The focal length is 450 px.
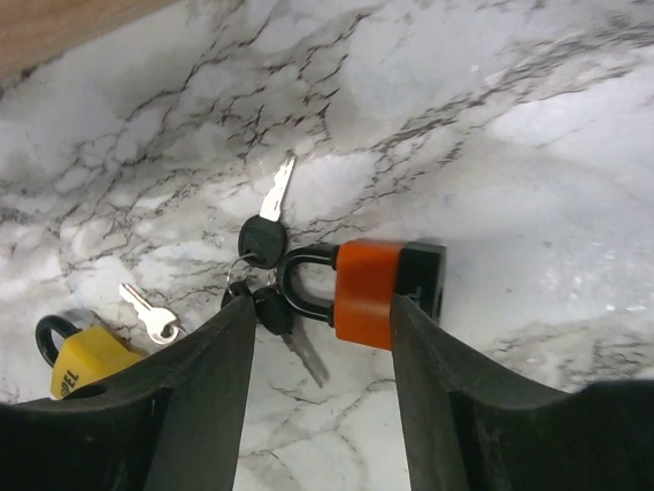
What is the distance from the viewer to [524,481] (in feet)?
0.15

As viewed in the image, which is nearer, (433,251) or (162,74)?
(433,251)

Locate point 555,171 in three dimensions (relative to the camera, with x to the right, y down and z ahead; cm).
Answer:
(8.6, -2.8, 16.7)

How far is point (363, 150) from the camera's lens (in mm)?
187

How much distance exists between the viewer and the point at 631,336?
17.1 cm

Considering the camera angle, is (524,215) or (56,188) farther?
(56,188)

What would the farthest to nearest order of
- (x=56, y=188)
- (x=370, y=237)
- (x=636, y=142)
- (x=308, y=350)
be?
1. (x=56, y=188)
2. (x=308, y=350)
3. (x=370, y=237)
4. (x=636, y=142)

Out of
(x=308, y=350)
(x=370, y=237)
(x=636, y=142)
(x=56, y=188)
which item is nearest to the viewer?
(x=636, y=142)

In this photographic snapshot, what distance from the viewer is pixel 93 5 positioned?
0.20 metres

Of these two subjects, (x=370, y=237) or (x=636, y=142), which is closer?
(x=636, y=142)

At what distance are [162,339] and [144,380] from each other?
6.66 inches

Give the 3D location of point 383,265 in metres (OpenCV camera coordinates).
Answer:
(0.022, 0.008, 0.175)

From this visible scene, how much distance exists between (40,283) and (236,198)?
0.14 meters

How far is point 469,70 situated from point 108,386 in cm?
15.7

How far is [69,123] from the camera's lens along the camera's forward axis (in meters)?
0.23

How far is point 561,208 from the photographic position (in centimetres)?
16.9

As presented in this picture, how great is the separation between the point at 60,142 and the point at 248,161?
107 millimetres

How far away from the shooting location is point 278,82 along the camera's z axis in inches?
7.56

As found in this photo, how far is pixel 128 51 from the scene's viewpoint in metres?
0.21

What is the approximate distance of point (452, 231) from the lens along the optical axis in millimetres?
183

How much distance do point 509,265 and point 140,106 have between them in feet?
0.59

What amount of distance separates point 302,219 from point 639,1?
0.15 meters

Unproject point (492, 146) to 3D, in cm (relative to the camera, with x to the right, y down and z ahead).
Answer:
(6.4, -3.8, 17.2)
